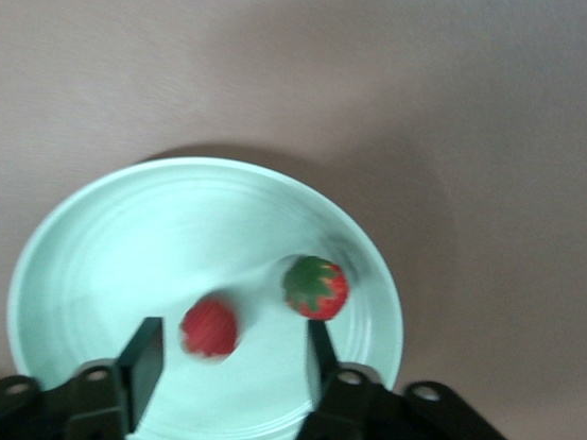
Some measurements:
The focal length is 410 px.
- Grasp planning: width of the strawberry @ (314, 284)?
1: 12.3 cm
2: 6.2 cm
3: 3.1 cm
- 3
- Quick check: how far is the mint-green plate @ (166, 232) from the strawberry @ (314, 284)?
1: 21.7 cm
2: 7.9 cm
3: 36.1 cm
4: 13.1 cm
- 2
